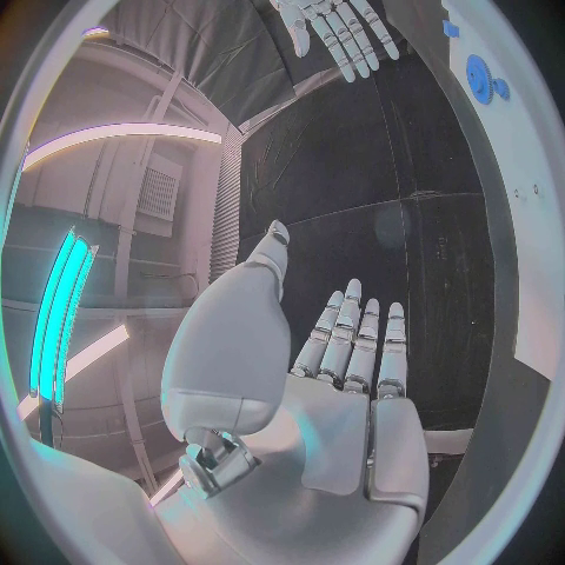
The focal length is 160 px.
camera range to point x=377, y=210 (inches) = 21.4
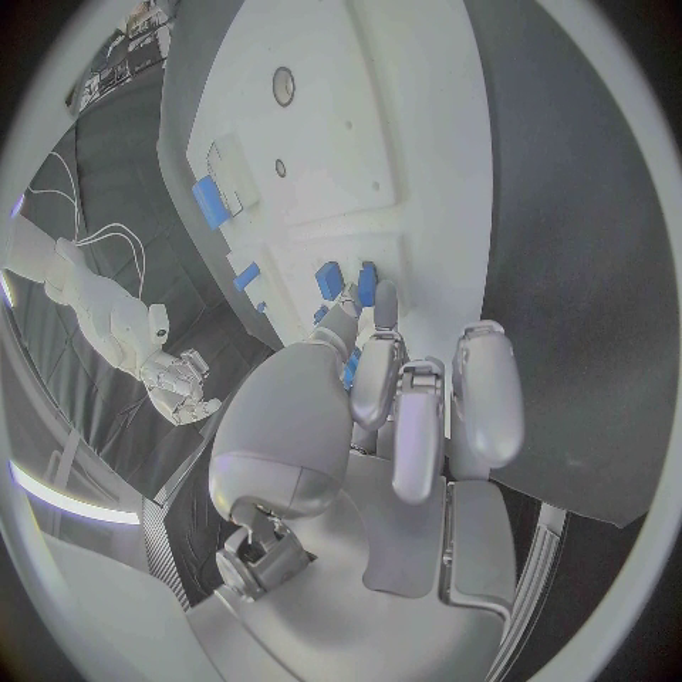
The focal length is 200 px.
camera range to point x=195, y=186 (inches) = 7.3
